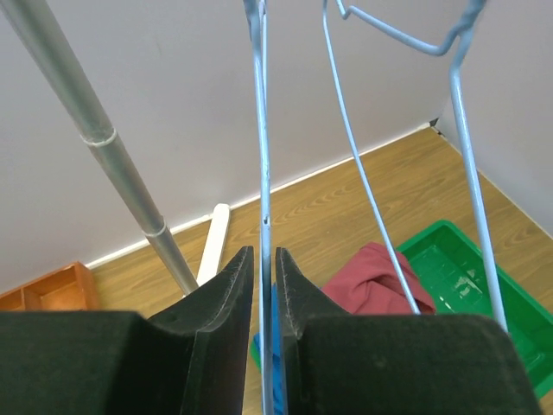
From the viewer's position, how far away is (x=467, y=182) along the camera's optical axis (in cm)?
65.3

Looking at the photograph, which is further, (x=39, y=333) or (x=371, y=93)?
(x=371, y=93)

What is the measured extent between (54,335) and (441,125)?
0.855 metres

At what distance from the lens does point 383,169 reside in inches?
26.94

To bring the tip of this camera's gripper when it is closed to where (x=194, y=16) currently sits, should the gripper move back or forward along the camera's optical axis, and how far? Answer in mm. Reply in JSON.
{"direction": "forward", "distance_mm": 228}

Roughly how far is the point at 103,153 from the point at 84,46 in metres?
0.195

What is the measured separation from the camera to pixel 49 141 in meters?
0.406

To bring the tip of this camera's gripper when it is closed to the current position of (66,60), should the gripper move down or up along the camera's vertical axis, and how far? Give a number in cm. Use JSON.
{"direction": "up", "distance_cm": 10.0}

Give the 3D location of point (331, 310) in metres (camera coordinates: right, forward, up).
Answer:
(0.012, 0.078, -0.023)

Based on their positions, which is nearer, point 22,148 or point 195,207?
point 22,148

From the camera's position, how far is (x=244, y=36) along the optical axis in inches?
16.58

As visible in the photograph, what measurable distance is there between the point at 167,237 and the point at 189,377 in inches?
12.06

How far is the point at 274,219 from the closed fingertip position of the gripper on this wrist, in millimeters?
484

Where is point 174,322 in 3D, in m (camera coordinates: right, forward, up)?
(-0.022, 0.069, -0.023)

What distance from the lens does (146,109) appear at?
0.433 meters

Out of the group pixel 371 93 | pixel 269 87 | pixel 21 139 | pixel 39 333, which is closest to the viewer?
pixel 39 333

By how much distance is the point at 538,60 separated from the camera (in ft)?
1.730

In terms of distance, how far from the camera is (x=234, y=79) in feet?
1.504

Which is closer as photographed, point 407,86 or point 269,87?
point 269,87

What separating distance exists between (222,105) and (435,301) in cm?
44.3

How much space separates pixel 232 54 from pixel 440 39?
37.9 centimetres

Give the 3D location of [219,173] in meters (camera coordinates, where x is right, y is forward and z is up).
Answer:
(-0.102, 0.578, 0.065)

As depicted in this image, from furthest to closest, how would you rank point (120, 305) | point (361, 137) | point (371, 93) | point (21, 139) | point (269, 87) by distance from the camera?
1. point (361, 137)
2. point (371, 93)
3. point (120, 305)
4. point (269, 87)
5. point (21, 139)

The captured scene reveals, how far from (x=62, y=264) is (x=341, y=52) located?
57.0 cm

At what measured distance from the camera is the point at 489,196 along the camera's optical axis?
635 millimetres

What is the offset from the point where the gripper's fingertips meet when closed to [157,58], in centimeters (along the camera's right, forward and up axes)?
(-13.5, 24.3, 19.8)

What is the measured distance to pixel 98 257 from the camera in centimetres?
59.8
